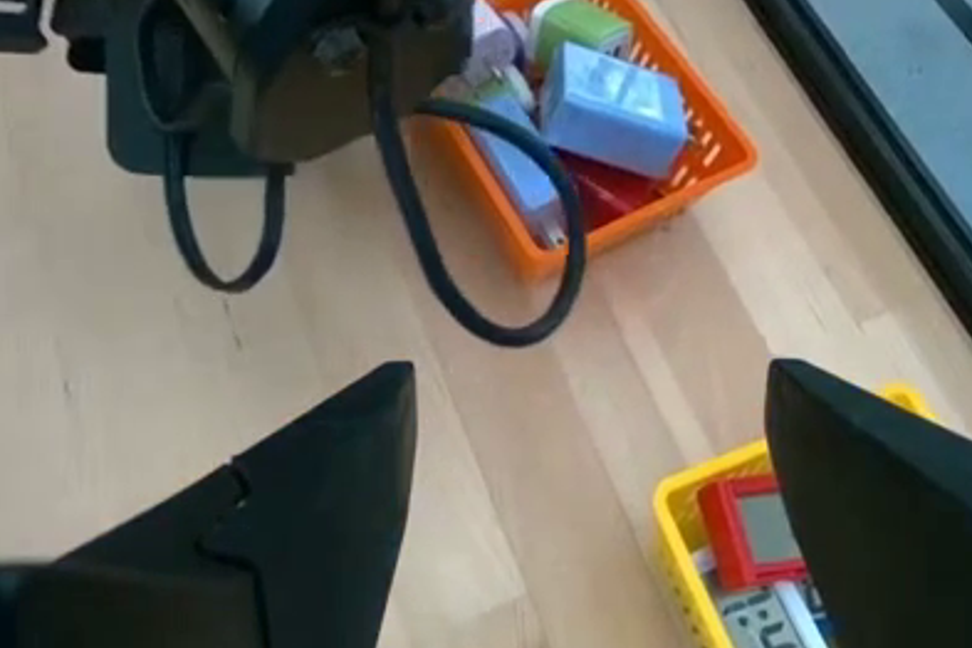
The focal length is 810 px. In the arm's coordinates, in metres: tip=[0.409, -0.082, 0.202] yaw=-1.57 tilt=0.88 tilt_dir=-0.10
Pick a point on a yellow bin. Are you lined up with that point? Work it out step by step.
Yellow bin: at (765, 560)
Spot straight below the gripper: (482, 595)
Gap right in the image ≈ 0.090 m
Gap up in the image ≈ 0.007 m
Image right, in the arm's axes = (cos(yaw), sin(yaw)) = (cos(-1.57), sin(-1.57)) = (0.001, -1.000)
Image up, in the arm's axes = (-sin(yaw), cos(yaw)) = (1.000, 0.001)
Move = gap right · image right + gap up · image up = 0.090 · (0.001, -1.000) + 0.007 · (1.000, 0.001) = (0.007, -0.090) m
Goal = tip + move = (0.409, -0.082) + (0.007, -0.090) = (0.416, -0.172) m
Distance to move = √(0.007² + (-0.090)²) = 0.090 m
Lined up (within 0.02 m)? 0.090 ≥ 0.02, so no
